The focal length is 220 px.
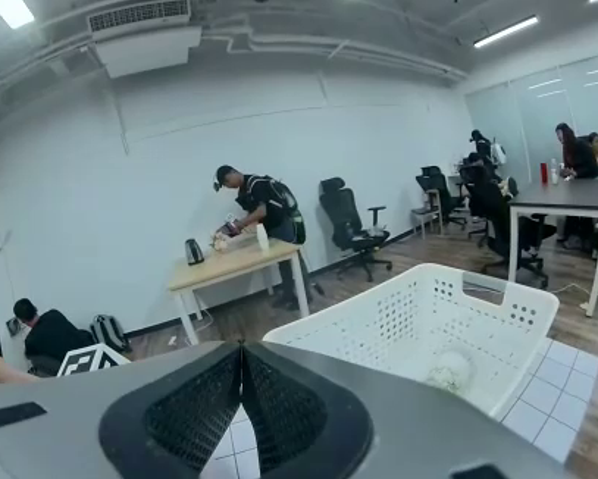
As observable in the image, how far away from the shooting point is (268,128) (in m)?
2.430

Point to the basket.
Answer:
(504, 306)

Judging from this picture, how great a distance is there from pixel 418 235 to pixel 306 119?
8.110 ft

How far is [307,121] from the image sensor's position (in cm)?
264.9

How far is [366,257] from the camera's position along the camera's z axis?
2951 mm

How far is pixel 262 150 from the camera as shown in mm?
2428

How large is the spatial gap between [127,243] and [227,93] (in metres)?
2.041

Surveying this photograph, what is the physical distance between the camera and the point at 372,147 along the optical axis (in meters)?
3.145

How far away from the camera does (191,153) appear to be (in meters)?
2.079

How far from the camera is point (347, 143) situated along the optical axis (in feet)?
9.658

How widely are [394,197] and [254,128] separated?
7.588ft

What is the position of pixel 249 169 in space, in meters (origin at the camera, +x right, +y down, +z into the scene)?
(-0.539, -0.788, 2.383)

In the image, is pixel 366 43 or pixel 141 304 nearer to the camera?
pixel 141 304

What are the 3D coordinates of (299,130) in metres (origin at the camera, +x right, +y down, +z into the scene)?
(0.042, -1.341, 2.606)

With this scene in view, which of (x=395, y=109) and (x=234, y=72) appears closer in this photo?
(x=234, y=72)

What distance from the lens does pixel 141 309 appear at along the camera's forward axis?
2014mm

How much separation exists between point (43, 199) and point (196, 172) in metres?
1.801

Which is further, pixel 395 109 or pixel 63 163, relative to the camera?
pixel 395 109
